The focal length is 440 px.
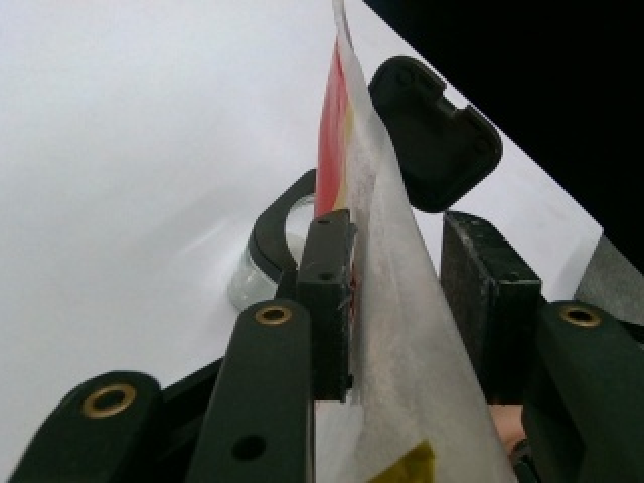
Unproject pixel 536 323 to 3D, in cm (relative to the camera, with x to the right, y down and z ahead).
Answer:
(3.8, 1.4, 7.4)

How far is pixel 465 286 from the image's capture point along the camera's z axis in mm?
88

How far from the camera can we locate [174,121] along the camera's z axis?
33.0 cm

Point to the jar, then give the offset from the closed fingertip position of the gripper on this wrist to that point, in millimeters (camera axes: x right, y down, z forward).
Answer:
[260, 276], offset (-50, 17, 124)

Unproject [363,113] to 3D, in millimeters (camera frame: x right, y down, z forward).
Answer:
(13, -39, 133)

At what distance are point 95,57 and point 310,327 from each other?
0.340m

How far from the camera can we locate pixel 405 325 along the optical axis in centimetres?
7.7

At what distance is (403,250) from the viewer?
0.089 meters

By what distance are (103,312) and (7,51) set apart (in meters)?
0.198

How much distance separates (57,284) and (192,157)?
0.396 feet

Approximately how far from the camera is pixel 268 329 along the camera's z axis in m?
0.072

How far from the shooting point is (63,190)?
0.921 ft

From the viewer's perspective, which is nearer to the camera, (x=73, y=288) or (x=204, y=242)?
(x=73, y=288)

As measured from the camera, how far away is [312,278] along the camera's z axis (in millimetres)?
80

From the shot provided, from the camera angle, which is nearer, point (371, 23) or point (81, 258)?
point (81, 258)

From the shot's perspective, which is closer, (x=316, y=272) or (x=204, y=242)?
(x=316, y=272)

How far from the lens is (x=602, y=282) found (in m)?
1.430

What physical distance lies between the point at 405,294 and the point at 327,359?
0.019 meters

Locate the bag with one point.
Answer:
(391, 333)
